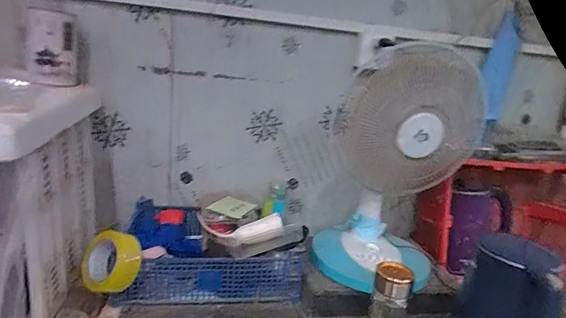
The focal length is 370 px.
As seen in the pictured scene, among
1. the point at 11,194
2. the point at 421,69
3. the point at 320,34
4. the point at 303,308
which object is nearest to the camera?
the point at 11,194

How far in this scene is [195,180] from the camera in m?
1.007

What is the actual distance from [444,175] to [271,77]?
0.442 meters

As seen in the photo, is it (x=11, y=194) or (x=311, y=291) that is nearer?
(x=11, y=194)

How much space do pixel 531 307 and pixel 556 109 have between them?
29.17 inches

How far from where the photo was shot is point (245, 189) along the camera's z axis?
1026 millimetres

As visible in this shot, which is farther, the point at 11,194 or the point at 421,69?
the point at 421,69

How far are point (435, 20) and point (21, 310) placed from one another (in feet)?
3.740

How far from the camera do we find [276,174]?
1.021 m

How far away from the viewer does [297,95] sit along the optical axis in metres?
0.922

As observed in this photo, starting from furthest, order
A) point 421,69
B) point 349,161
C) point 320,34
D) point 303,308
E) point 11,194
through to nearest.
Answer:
point 349,161 → point 320,34 → point 303,308 → point 421,69 → point 11,194

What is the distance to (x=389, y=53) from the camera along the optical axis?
716 millimetres

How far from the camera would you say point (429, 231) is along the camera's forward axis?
3.086ft

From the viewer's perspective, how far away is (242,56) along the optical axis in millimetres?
827

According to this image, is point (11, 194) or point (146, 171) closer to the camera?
point (11, 194)

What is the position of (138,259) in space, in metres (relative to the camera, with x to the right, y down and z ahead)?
(-0.277, 0.192, 0.719)

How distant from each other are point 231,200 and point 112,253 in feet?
1.006

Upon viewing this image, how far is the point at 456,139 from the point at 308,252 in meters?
0.376

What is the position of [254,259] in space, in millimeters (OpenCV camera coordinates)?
(-60, 209, 778)

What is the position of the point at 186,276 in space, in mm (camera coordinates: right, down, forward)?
(-198, 243, 772)

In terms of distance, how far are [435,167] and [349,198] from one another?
0.313m

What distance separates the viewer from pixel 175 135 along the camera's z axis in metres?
0.963

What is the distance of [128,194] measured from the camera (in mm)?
1034
